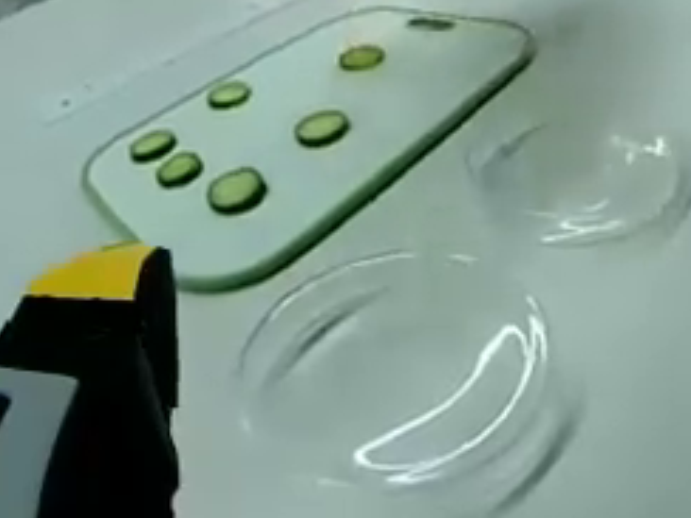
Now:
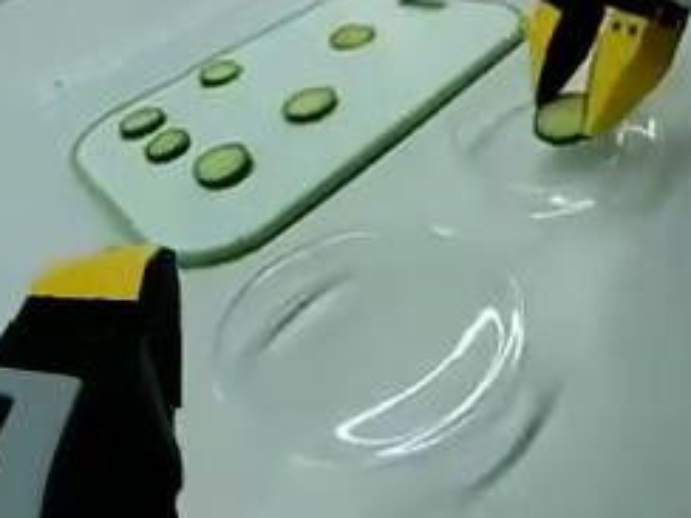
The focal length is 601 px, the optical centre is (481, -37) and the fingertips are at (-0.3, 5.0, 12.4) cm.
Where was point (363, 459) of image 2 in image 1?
[385, 482]
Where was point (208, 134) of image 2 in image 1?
[220, 158]
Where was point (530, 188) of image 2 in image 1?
[545, 212]
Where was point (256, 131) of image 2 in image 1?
[268, 155]
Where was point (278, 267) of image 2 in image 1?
[298, 294]
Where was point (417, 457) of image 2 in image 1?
[439, 481]
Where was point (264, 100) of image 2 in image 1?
[276, 123]
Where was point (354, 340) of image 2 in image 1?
[373, 365]
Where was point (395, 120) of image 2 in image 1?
[407, 143]
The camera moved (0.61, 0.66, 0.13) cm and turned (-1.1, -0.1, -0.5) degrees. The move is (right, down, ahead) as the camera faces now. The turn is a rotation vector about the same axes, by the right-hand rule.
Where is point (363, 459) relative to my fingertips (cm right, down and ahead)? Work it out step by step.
Match in image 1: (385, 482)
Lens distortion: too large to triangulate
Estimated depth ≈ 13.1 cm
Right of the camera ≈ -3.5 cm
Down from the camera ≈ 14.9 cm
From the fingertips = (right, down, depth) − fingertips = (-3.5, 14.9, 13.1) − (-0.3, 5.0, 12.4) = (-3.2, 9.9, 0.7) cm
Is that point where the fingertips would close? no
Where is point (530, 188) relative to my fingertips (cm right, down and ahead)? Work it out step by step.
Match in image 1: (545, 212)
Lens distortion: too large to triangulate
Estimated depth ≈ 25.0 cm
Right of the camera ≈ 2.2 cm
Down from the camera ≈ 9.9 cm
From the fingertips = (right, down, depth) − fingertips = (2.2, 9.9, 25.0) − (-0.3, 5.0, 12.4) = (2.5, 4.9, 12.6) cm
Is that point where the fingertips would close? no
